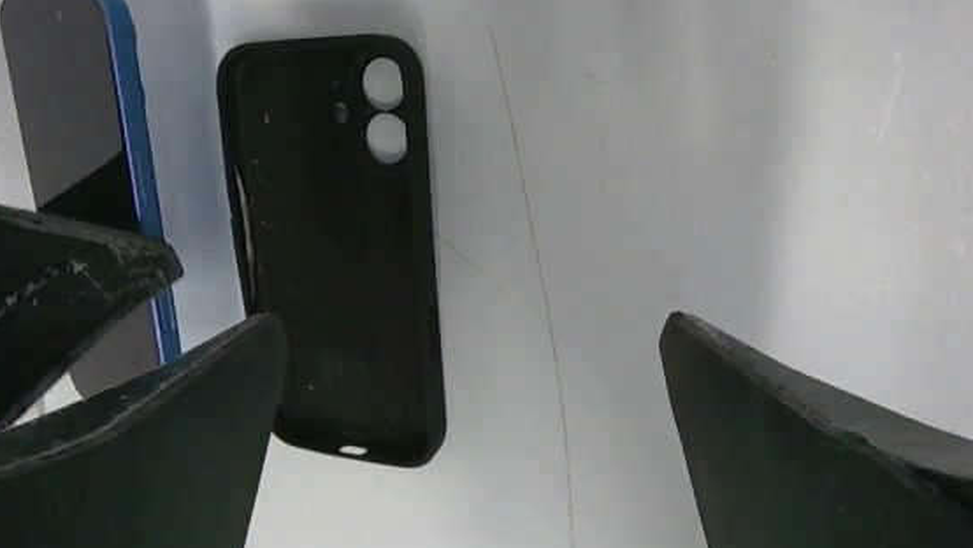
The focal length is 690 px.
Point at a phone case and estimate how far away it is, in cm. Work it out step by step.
Pixel: (331, 222)
Endpoints: (318, 40), (345, 455)
Size in pixels = √((345 − 318)² + (455 − 40)²) = 416 px
Physical size ≈ 15.4 cm
Depth = focal length × physical size ÷ size in pixels = 690 × 15.4 ÷ 416 = 25.5 cm
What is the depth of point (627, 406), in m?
0.220
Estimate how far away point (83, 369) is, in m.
0.248
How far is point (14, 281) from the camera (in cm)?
17.0
